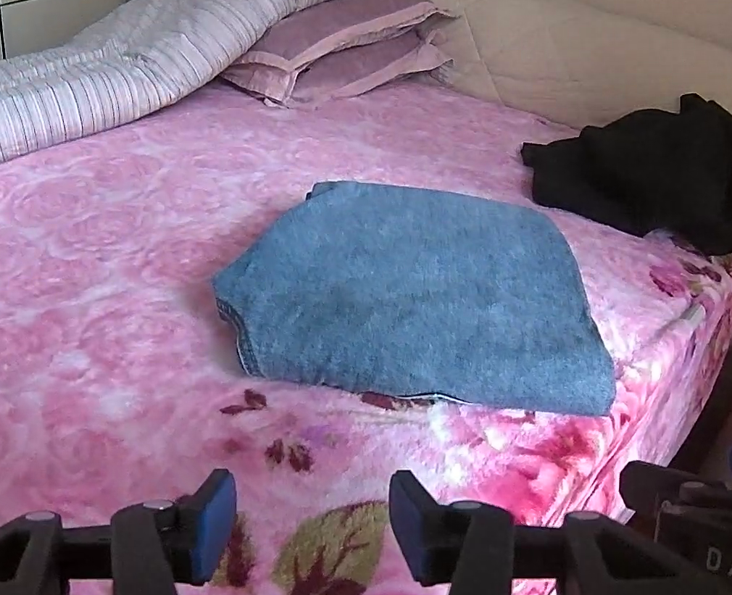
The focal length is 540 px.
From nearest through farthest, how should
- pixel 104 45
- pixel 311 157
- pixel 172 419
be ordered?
pixel 172 419 → pixel 311 157 → pixel 104 45

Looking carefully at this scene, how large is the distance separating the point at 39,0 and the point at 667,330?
2.243 metres

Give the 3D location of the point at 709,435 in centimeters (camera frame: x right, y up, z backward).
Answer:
(71.2, -25.7, -92.1)

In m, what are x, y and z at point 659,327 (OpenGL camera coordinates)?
(0.276, -0.021, -0.456)

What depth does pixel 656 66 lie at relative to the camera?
835 millimetres

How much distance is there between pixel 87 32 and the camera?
108.3 cm

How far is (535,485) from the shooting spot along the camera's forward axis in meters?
0.293

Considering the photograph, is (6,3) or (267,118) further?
(6,3)

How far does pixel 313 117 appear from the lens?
88.7 centimetres

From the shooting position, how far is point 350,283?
37.8 centimetres

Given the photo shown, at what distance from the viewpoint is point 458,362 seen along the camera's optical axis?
332 millimetres

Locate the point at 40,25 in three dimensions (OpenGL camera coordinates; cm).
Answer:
(-122.2, 110.9, -164.5)

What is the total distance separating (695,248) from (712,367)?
0.178 metres

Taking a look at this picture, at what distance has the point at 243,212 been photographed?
566 millimetres

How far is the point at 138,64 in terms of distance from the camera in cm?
79.7

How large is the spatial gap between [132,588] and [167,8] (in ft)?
3.901

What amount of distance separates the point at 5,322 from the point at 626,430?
1.639 ft

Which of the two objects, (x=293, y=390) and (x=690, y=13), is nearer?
(x=293, y=390)

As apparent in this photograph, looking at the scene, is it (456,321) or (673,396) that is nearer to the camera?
(456,321)

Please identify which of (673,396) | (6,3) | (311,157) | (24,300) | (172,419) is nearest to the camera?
(172,419)

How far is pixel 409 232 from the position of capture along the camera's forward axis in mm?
431

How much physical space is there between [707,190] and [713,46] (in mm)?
476

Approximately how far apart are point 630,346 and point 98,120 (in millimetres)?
788
